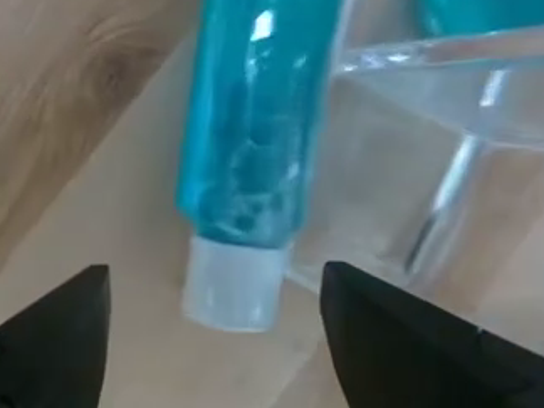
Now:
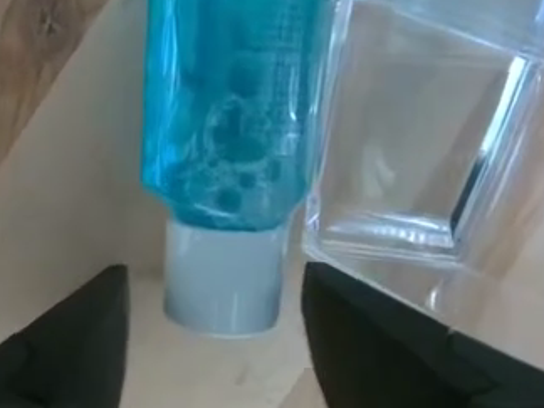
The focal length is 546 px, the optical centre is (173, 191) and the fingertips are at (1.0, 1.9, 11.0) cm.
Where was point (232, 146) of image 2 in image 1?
[248, 182]
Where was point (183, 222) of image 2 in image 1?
[204, 236]
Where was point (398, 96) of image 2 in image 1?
[368, 156]
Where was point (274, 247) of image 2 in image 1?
[274, 262]
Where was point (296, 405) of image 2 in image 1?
[283, 407]
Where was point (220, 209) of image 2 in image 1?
[237, 227]
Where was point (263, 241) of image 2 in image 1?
[266, 256]
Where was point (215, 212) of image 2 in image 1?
[232, 230]
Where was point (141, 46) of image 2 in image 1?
[184, 101]
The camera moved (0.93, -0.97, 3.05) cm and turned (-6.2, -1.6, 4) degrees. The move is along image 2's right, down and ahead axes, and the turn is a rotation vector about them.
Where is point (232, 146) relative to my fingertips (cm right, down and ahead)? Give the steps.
Match in image 1: (248, 182)
Lens distortion: small
Corrected for the turn = (248, 182) rotated by (6.2, 1.6, -4) degrees = (261, 117)
Disparity in x = 261 - 232 = 29 px
Pixels from centre = 261 - 173 = 88 px
Depth = (focal length · move right - pixels from centre · move ahead) / disparity = (546 · 0.93 - 88 · 3.05) / 29 = (507.78 - 268.4) / 29 = 239.38 / 29 = 8.3 cm
Right of the camera = (x - centre x) · depth / focal length = (232 - 173) · 8.3 / 546 = 0.9 cm
Down from the camera = (y - centre y) · depth / focal length = (146 - 191) · 8.3 / 546 = -0.7 cm
Offset = (right, down, depth) - fingertips = (0.9, -0.7, 8.3) - (1.0, 1.9, 11.0) = (-0.1, -2.6, -2.7) cm
Would closing now pinch that exact spot? no
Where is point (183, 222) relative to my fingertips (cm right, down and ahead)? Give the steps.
Match in image 1: (204, 236)
Lens distortion: small
Corrected for the turn = (204, 236) rotated by (6.2, 1.6, -4) degrees = (220, 174)
Disparity in y = 174 - 222 = -48 px
Pixels from centre = 174 - 191 = -17 px
Depth = (focal length · move down - pixels from centre · move ahead) / disparity = (546 · (-0.97) - (-17) · 3.05) / (-48) = (-529.62 - (-51.85)) / (-48) = -477.77 / (-48) = 10.0 cm
Right of the camera = (x - centre x) · depth / focal length = (183 - 173) · 10.0 / 546 = 0.2 cm
Down from the camera = (y - centre y) · depth / focal length = (222 - 191) · 10.0 / 546 = 0.6 cm
Offset = (right, down, depth) - fingertips = (0.2, 0.6, 10.0) - (1.0, 1.9, 11.0) = (-0.8, -1.3, -1.0) cm
Would closing now pinch that exact spot? maybe
